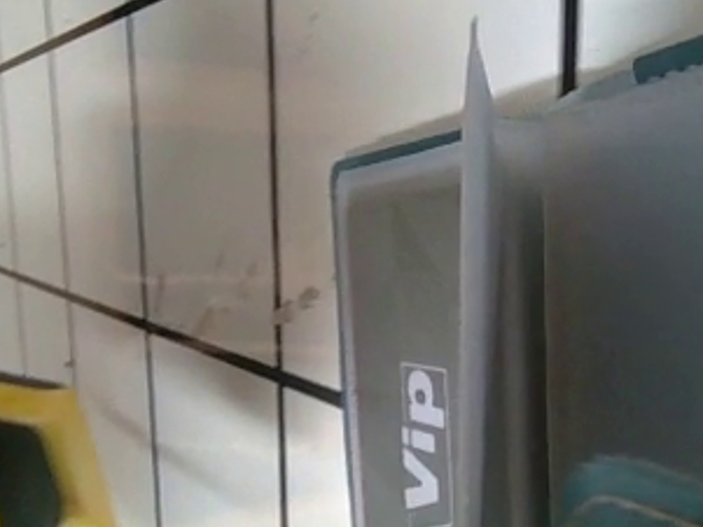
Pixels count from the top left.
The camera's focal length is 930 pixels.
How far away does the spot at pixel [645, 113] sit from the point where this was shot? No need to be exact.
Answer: 10 centimeters
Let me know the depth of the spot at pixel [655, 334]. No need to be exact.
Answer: 10 centimeters
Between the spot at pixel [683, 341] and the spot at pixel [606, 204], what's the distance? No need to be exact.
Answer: 2 centimeters
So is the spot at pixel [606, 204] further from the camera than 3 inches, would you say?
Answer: yes
